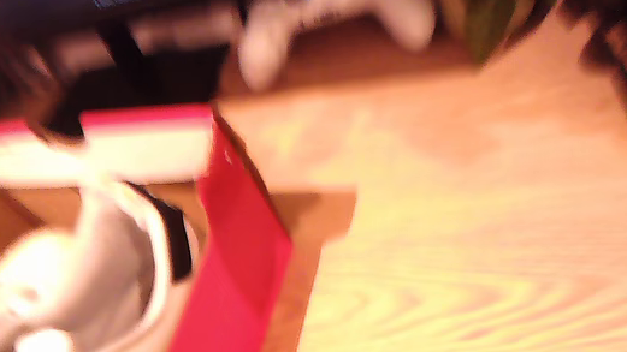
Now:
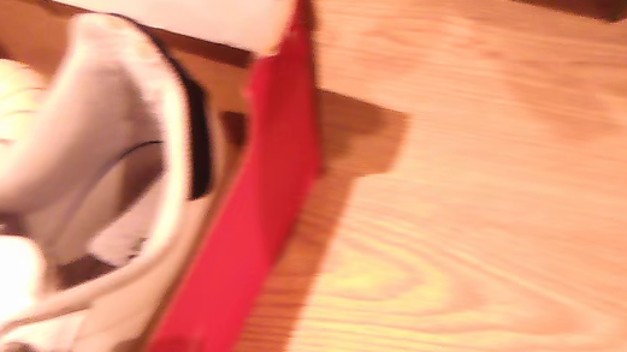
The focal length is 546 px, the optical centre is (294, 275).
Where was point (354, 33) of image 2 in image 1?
[288, 143]
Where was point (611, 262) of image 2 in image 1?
[514, 241]
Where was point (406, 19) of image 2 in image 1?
[323, 122]
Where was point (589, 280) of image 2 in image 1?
[499, 260]
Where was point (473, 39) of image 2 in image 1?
[375, 119]
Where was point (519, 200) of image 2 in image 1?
[433, 219]
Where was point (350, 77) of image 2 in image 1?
[291, 174]
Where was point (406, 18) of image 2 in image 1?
[323, 122]
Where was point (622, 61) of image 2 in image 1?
[490, 98]
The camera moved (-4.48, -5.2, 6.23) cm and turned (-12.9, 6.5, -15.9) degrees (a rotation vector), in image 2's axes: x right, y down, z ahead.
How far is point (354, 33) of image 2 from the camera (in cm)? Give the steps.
In image 1: (288, 143)
Lens distortion: small
Without the rotation = (288, 143) rotated by (12.9, -6.5, 15.9) degrees = (281, -2)
Disparity in x = 281 − 354 = -73 px
Pixels from centre = 281 − 294 = -13 px
Depth = (focal length × move right − pixels from centre × move ahead) ÷ disparity = (546 × (-4.48) − (-13) × 6.23) ÷ (-73) = (-2446.08 − (-80.99)) ÷ (-73) = -2365.09 ÷ (-73) = 32.4 cm
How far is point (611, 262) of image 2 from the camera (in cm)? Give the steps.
In image 1: (514, 241)
Lens distortion: small
Without the rotation = (514, 241) rotated by (12.9, -6.5, 15.9) degrees = (468, 173)
Disparity in x = 468 − 611 = -143 px
Pixels from centre = 468 − 294 = 174 px
Depth = (focal length × move right − pixels from centre × move ahead) ÷ disparity = (546 × (-4.48) − 174 × 6.23) ÷ (-143) = (-2446.08 − 1084.02) ÷ (-143) = -3530.1 ÷ (-143) = 24.7 cm
